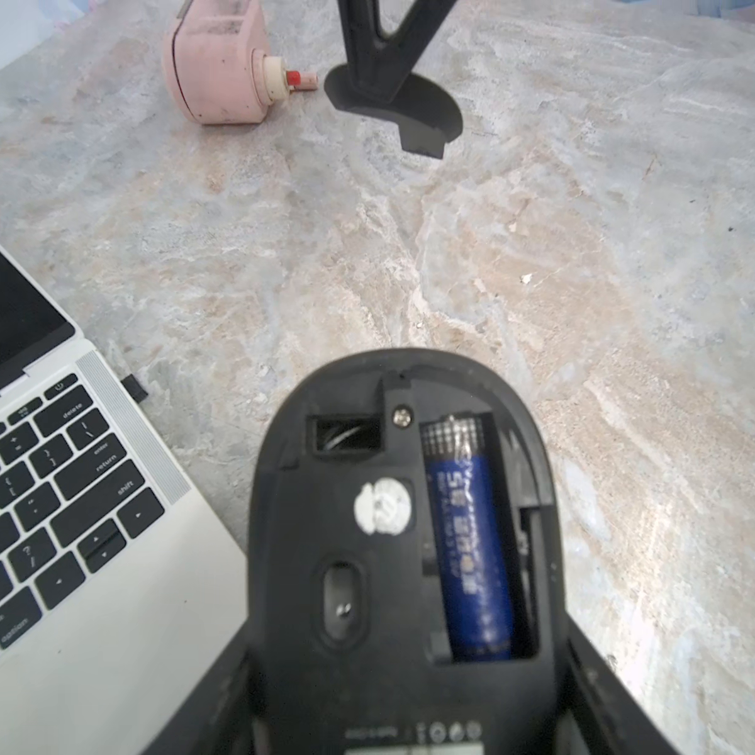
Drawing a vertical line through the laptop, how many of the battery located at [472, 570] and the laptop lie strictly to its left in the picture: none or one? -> None.
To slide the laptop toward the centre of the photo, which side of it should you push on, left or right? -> Left.
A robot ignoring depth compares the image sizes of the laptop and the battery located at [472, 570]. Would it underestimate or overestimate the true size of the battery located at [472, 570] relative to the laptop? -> Overestimate.
